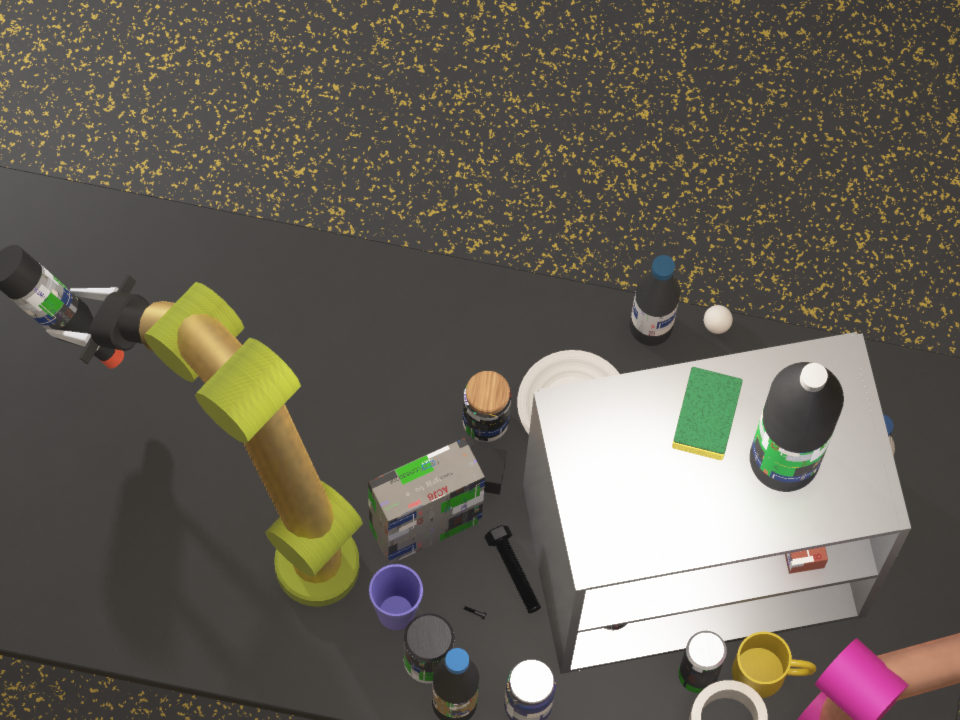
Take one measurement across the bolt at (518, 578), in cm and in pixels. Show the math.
Physical span: about 12.6 cm
Opposite edges: (494, 528), (535, 611)
Span in the image = sqrt((535 - 494)^2 + (611 - 528)^2) = 93 px
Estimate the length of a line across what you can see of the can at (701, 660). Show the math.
Physical span: about 5.1 cm
Opposite edges: (683, 655), (720, 667)
Span in the image = sqrt((720 - 683)^2 + (667 - 655)^2) = 39 px
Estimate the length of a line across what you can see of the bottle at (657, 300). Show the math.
Physical span: about 5.8 cm
Opposite edges: (635, 296), (677, 304)
Span in the image = sqrt((677 - 635)^2 + (304 - 296)^2) = 43 px
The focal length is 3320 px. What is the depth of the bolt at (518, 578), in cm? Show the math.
Depth = focal length * physical span / span in the image = 3320 * 12.6 / 93 = 449.8 cm
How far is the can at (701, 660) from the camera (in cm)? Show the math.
Depth = focal length * physical span / span in the image = 3320 * 5.1 / 39 = 434.2 cm
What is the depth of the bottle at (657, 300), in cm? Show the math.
Depth = focal length * physical span / span in the image = 3320 * 5.8 / 43 = 447.8 cm
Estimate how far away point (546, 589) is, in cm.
442.5
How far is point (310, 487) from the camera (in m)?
4.170
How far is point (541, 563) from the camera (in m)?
4.430
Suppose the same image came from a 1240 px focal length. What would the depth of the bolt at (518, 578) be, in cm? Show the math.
Depth = focal length * physical span / span in the image = 1240 * 12.6 / 93 = 168.0 cm
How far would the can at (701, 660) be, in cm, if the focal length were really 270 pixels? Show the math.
Depth = focal length * physical span / span in the image = 270 * 5.1 / 39 = 35.3 cm
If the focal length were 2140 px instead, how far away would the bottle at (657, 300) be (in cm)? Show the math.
Depth = focal length * physical span / span in the image = 2140 * 5.8 / 43 = 288.7 cm
